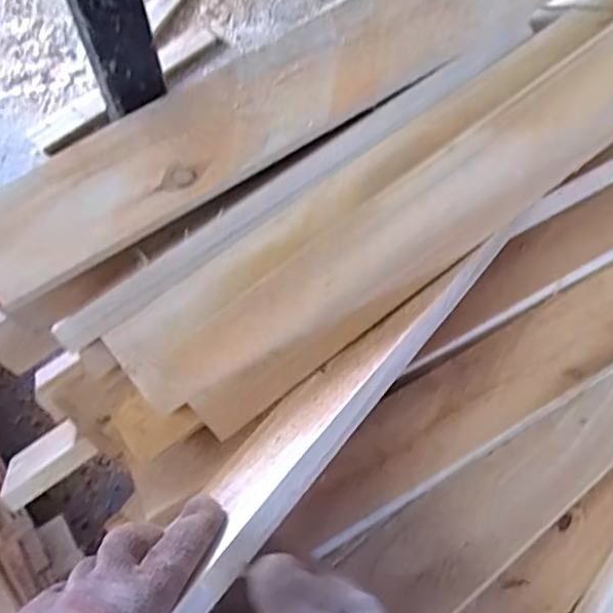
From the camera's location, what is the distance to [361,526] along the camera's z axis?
1.476 feet

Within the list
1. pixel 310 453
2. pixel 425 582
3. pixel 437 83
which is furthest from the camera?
pixel 437 83

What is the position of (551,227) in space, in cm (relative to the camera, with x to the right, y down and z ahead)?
(20.9, -6.7, 55.1)

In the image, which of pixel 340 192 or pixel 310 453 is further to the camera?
pixel 340 192

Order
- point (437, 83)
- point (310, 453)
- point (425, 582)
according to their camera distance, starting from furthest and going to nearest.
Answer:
point (437, 83), point (425, 582), point (310, 453)

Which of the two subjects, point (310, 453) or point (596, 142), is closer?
point (310, 453)

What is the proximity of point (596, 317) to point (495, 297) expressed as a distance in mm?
78

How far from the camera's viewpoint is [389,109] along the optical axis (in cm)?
47.5

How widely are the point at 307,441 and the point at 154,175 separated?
0.203 m

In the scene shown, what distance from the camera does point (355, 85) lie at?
1.501 ft

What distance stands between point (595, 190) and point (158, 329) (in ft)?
1.228

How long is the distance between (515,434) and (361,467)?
0.119m

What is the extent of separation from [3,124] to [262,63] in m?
1.197

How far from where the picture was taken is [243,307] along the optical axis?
0.439 metres

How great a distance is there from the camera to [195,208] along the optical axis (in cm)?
44.4

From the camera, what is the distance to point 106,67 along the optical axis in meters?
0.418

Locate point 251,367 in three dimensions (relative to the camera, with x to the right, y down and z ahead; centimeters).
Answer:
(-3.8, 4.2, 44.3)

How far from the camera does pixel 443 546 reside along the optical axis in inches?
17.45

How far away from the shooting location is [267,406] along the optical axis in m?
0.447

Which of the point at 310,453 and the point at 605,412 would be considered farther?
the point at 605,412

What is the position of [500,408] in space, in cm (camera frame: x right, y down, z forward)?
(14.5, 7.6, 48.0)

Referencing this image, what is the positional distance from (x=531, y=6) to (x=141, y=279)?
13.98 inches

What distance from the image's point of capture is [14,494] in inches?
21.60
